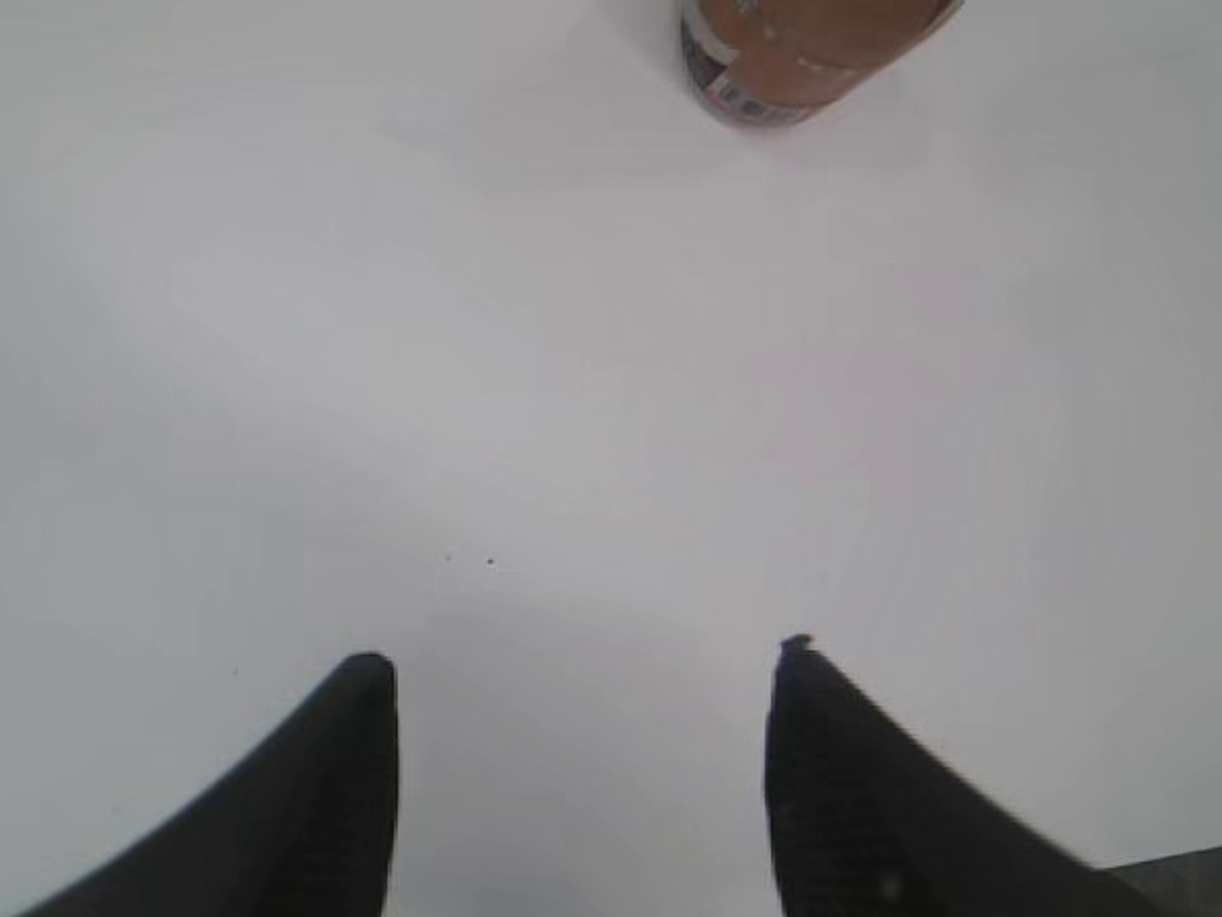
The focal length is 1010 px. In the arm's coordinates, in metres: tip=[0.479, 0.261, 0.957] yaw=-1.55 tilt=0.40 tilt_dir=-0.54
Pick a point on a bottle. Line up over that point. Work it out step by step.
Bottle: at (767, 60)
Going straight down, the gripper lands at: (439, 547)
Gap right in the picture ≈ 0.081 m
Gap up in the picture ≈ 0.133 m
Picture right, in the arm's axes = (cos(yaw), sin(yaw)) = (cos(-1.55), sin(-1.55)) = (0.021, -1.000)
Picture up, in the arm's axes = (-sin(yaw), cos(yaw)) = (1.000, 0.021)
Move = gap right × picture right + gap up × picture up = 0.081 × (0.021, -1.000) + 0.133 × (1.000, 0.021) = (0.135, -0.078) m
New position = tip + move = (0.479, 0.261) + (0.135, -0.078) = (0.614, 0.183) m
Length of the move = √(0.135² + (-0.078)²) = 0.156 m
Lined up already (within 0.02 m)? 0.156 ≥ 0.02, so no
